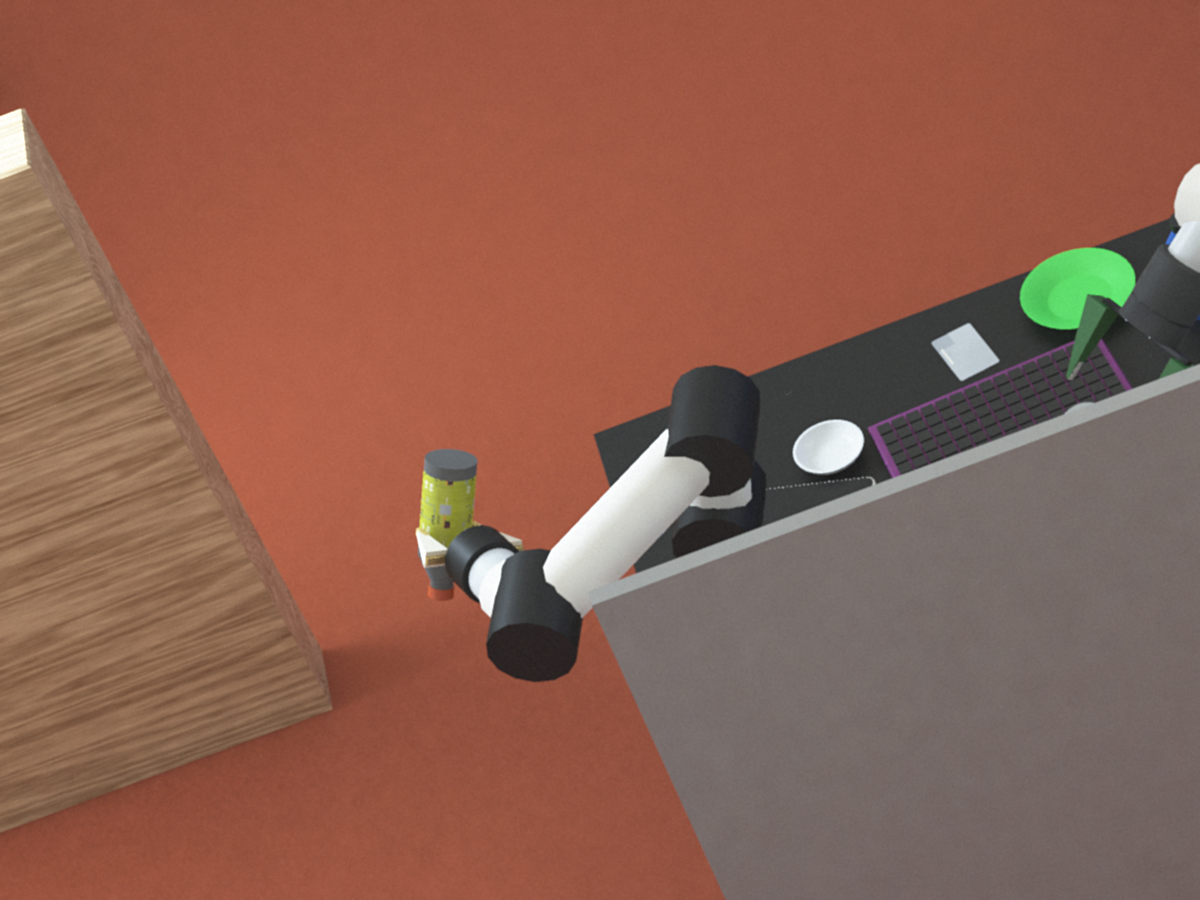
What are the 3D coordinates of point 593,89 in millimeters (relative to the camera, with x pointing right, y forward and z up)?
(-11, 5614, 633)

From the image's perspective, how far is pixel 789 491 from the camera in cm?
383.9

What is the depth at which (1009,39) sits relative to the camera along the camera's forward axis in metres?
5.364

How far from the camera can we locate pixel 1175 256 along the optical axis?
3372 millimetres

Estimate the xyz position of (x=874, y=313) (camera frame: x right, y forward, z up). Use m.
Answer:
(0.429, 4.992, 0.213)

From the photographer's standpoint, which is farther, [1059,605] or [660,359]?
[660,359]

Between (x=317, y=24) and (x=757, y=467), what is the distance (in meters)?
2.632

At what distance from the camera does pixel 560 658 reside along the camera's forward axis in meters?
3.447

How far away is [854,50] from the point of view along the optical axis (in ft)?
17.944

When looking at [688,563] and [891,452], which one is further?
[891,452]

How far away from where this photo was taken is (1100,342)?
3.848 m

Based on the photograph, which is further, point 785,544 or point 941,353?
point 941,353

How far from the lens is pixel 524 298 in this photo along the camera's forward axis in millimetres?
5273

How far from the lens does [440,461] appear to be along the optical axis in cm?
363.8

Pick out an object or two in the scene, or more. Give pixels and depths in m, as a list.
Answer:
- bowl [828, 447]: 3.877 m
- bottle [446, 507]: 3.638 m

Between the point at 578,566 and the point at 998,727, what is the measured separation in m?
0.482

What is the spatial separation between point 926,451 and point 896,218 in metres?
1.383

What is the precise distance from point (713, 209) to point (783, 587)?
2.206 metres
